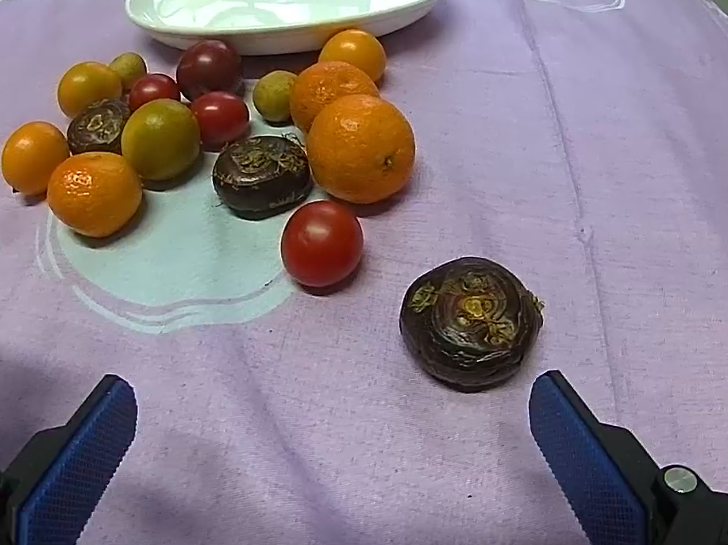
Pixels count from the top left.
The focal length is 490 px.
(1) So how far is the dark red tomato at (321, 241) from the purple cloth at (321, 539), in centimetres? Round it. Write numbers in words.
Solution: ten centimetres
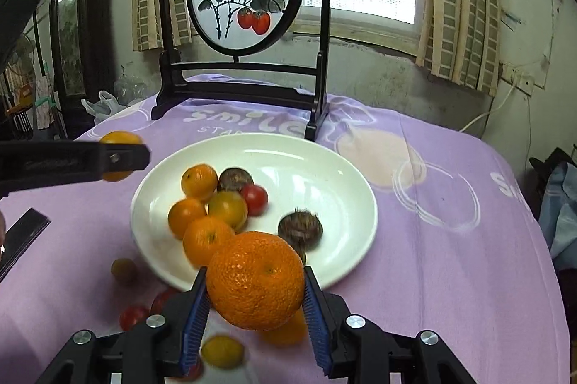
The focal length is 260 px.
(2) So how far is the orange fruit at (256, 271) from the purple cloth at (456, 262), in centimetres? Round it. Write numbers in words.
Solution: twenty-five centimetres
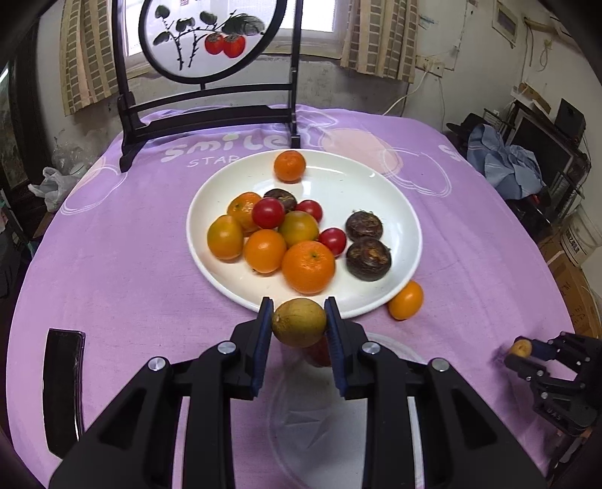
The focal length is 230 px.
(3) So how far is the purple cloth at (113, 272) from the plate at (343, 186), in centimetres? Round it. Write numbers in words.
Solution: thirty-two centimetres
